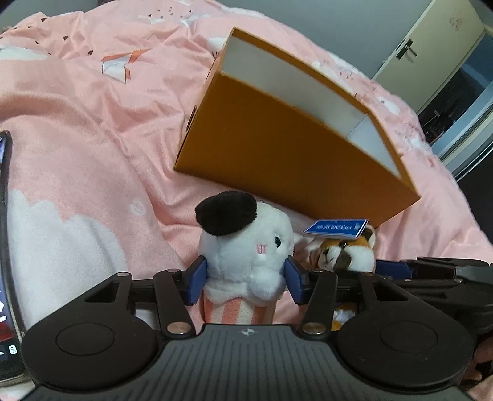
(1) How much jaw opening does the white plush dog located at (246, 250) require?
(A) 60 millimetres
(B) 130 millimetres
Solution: A
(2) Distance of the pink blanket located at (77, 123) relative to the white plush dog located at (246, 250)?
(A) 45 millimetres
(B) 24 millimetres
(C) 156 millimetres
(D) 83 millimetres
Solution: C
